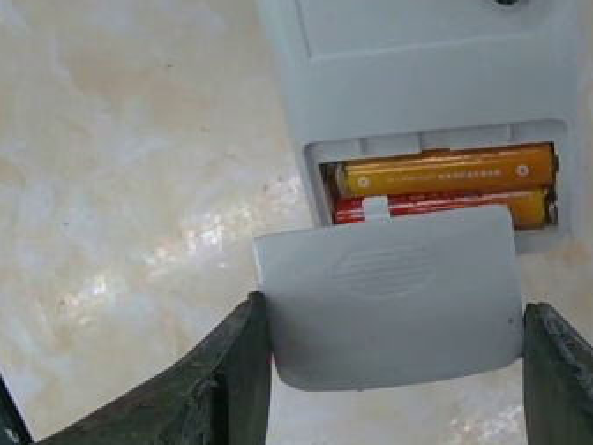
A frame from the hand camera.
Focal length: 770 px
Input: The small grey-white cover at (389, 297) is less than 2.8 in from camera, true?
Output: no
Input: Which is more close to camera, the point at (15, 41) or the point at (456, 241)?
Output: the point at (456, 241)
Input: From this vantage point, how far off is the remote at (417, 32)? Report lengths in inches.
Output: 4.9 in
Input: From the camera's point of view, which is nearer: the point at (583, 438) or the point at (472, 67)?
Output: the point at (583, 438)
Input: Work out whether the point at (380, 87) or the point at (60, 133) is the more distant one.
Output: the point at (60, 133)
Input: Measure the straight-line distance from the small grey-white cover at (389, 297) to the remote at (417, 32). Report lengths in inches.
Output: 2.0 in
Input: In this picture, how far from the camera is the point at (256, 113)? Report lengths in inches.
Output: 11.2 in
